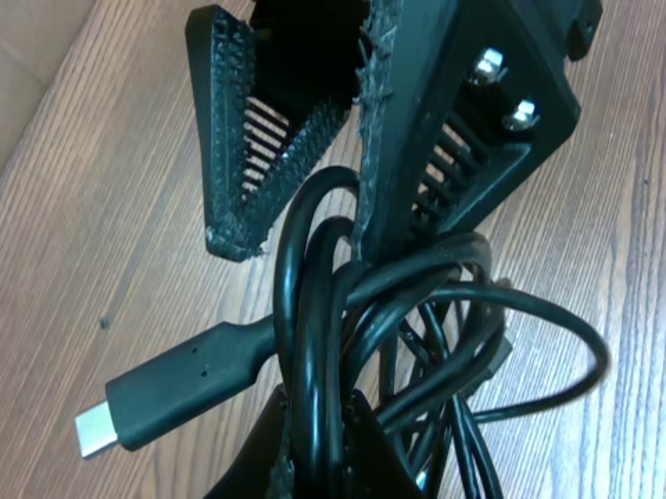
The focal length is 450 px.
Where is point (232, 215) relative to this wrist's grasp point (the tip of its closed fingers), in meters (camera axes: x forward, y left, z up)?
(0.053, 0.031, 0.045)

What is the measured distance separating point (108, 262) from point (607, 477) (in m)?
0.434

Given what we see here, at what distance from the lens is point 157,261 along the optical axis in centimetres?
39.4

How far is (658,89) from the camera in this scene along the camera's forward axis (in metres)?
0.389

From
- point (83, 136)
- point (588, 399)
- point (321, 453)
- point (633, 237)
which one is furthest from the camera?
point (83, 136)

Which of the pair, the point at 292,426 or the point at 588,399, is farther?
the point at 588,399

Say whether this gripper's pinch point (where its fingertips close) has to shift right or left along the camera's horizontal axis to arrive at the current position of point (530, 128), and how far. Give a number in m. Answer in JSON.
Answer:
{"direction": "right", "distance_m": 0.051}

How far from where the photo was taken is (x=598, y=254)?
36.3cm

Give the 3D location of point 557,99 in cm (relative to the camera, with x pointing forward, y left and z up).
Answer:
(10.6, -5.3, 3.5)

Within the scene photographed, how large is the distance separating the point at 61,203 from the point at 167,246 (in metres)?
0.116

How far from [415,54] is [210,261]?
1.091ft

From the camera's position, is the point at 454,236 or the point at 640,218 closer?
the point at 454,236

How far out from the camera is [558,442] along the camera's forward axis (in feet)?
1.099

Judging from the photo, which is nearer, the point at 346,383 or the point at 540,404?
the point at 346,383

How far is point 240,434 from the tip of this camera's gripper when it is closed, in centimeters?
29.3

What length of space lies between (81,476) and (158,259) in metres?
0.185

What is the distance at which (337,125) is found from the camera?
17.5cm

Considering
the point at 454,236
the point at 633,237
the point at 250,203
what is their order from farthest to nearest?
the point at 633,237 → the point at 250,203 → the point at 454,236

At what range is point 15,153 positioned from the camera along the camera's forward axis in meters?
0.431

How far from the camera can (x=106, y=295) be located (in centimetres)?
39.2

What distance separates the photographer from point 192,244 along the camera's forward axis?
1.296 feet

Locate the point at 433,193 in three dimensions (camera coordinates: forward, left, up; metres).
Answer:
(0.117, -0.026, 0.015)

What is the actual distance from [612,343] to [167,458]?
360 millimetres

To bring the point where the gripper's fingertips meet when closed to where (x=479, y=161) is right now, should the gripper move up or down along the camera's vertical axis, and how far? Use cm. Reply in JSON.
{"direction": "up", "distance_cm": 5.7}

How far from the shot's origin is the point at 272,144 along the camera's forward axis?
0.165 m

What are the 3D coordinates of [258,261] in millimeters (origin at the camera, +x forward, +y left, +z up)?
(386, 64, -10)

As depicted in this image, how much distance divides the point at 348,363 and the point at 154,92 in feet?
1.387
